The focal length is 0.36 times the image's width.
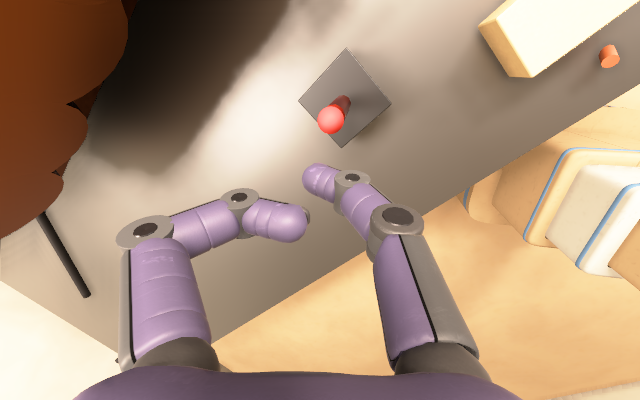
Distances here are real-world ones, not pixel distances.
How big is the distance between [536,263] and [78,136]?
1.94 metres

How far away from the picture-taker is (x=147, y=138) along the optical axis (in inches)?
20.40

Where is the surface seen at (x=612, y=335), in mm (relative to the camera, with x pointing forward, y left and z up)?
(1531, -1815, -841)

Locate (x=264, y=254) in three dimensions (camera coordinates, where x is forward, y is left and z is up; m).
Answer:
(0.615, 0.138, -0.136)

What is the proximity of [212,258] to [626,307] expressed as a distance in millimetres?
2243

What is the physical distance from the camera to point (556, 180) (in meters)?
0.73

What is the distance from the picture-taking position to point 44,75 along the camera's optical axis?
10.27 inches

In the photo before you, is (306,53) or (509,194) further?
(509,194)

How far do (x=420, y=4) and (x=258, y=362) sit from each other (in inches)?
110.44

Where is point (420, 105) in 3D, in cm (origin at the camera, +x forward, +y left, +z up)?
(40.6, -16.5, 15.5)

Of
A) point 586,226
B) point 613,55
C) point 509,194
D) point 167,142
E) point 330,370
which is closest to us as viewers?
point 613,55

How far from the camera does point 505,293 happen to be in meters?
1.52

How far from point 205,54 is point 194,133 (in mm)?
147

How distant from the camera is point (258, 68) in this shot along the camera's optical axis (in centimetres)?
42.0

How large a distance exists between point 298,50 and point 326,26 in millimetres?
55

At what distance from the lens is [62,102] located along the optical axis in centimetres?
30.4

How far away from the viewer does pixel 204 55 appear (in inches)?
16.73

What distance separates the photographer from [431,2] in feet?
1.13

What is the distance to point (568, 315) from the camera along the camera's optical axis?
4.976 feet

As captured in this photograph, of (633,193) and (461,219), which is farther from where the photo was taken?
(461,219)

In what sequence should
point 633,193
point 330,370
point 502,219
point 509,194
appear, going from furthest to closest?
point 330,370 → point 502,219 → point 509,194 → point 633,193

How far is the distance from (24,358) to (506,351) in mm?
3289

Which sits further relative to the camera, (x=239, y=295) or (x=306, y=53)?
(x=239, y=295)
